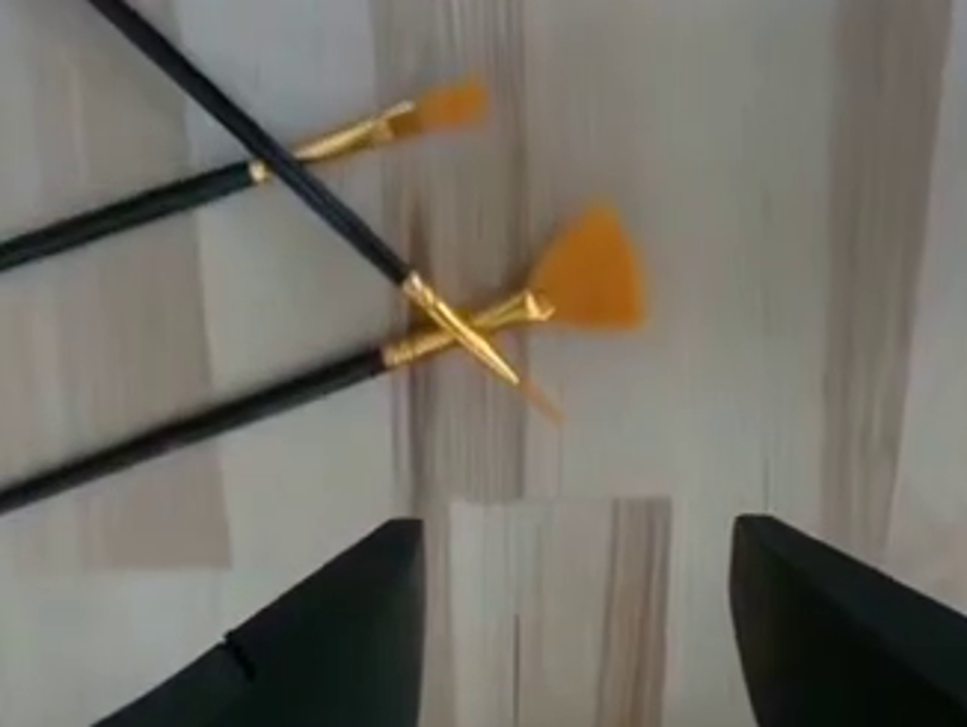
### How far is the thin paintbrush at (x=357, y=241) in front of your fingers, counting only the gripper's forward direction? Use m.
0.074 metres

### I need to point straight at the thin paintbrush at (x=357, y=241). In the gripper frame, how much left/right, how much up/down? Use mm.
left by 37 millimetres, then up by 22 millimetres

